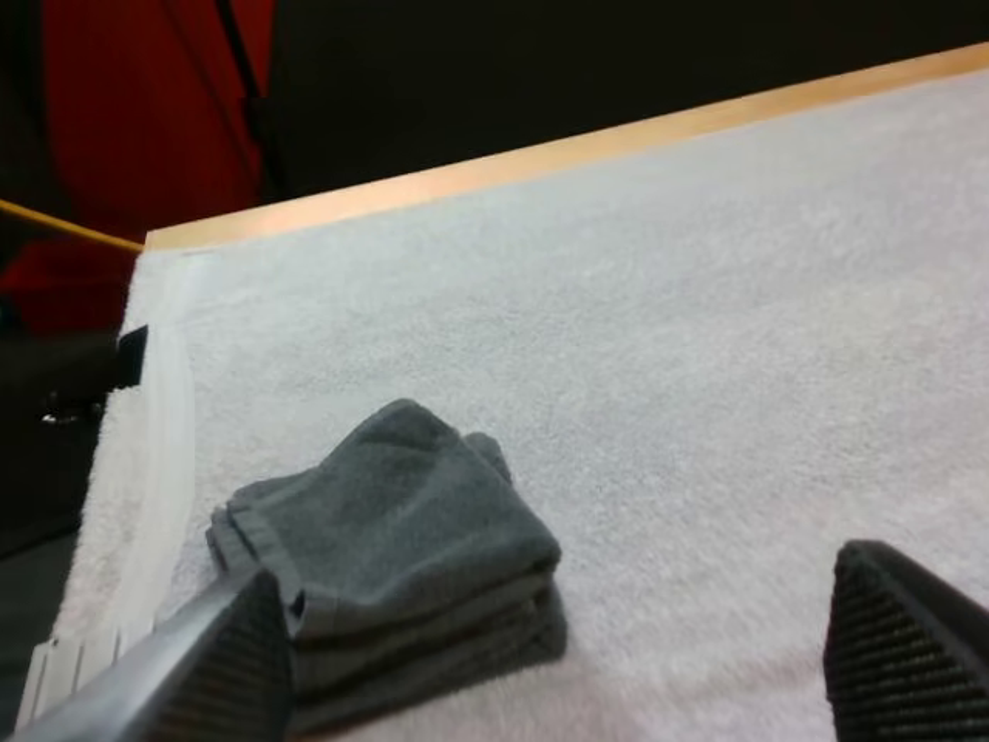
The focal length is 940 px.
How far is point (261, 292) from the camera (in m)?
0.763
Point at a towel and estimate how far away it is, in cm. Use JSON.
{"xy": [410, 560], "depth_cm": 45.0}
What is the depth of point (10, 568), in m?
0.905
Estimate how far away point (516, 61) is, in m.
1.215
